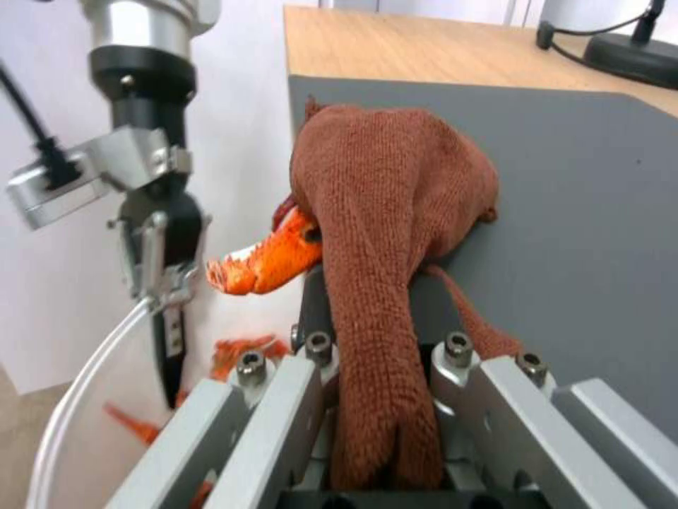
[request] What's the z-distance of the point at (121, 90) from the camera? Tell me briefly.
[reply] I'd estimate 27.7 centimetres.
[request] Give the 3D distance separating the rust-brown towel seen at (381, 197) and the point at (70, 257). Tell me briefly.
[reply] Roughly 100.6 centimetres.
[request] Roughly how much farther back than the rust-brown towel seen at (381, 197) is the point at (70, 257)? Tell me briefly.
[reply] by 74.6 centimetres
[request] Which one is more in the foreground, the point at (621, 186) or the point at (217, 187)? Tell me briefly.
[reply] Going with the point at (621, 186).
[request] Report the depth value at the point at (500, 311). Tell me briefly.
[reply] I'd say 15.2 centimetres.
